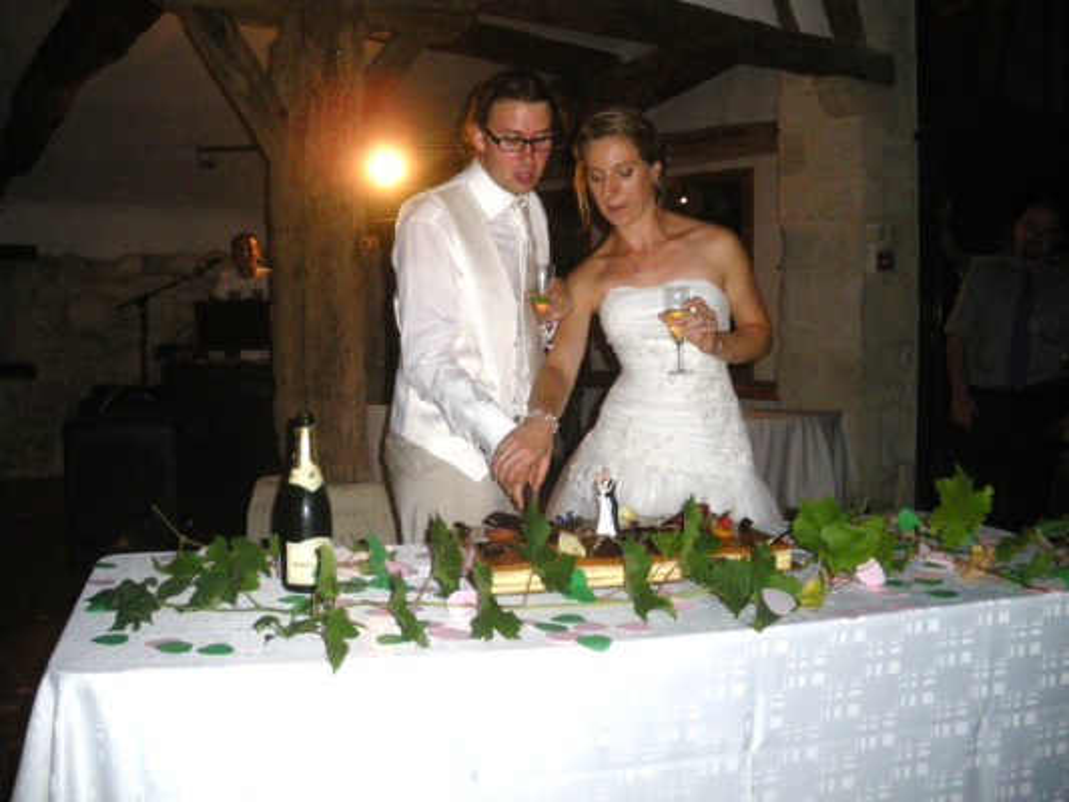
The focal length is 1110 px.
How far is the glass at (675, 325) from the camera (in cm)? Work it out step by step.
Edge pixels: (676, 284), (676, 375)
Real span ≈ 18.6 cm
Apparent span = 375 - 284 = 91 px
Depth = focal length * real span / apparent span = 1110 * 18.6 / 91 = 226.9 cm
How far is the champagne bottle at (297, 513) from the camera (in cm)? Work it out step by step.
Edge pixels: (302, 413), (301, 592)
Real span ≈ 31.5 cm
Apparent span = sqrt((302 - 301)^2 + (592 - 413)^2) = 179 px
Depth = focal length * real span / apparent span = 1110 * 31.5 / 179 = 195.3 cm
